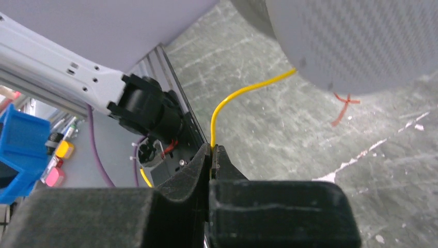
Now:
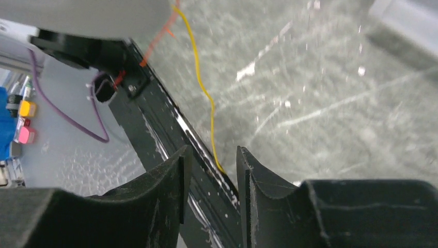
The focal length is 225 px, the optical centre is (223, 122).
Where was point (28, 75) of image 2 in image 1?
[76, 116]
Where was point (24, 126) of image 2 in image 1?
[56, 167]
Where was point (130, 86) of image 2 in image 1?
[181, 161]
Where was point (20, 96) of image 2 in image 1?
[62, 135]
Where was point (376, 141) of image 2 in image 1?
out of view
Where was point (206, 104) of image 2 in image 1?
hidden
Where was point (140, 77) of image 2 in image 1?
[193, 152]
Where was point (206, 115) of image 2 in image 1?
hidden
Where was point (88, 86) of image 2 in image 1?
[133, 144]
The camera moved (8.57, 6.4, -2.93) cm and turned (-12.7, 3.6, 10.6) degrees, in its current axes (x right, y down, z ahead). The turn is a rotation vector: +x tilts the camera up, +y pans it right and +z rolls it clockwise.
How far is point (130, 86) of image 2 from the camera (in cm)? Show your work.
In image 1: (181, 161)
Lens distortion: small
Without the rotation = (181, 161) rotated by (12.7, -3.6, -10.6) degrees = (170, 119)
Shift in x = 170 - 130 = 40 px
Pixels from centre = 170 - 223 = -53 px
Depth = (focal length * move right - pixels from centre * move ahead) / shift = (225 * 8.57 - (-53) * (-2.93)) / 40 = (1928.25 - 155.29) / 40 = 1772.96 / 40 = 44.3 cm
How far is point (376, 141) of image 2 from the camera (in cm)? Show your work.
In image 1: out of view, so can't triangulate
Depth ≈ 25.3 cm
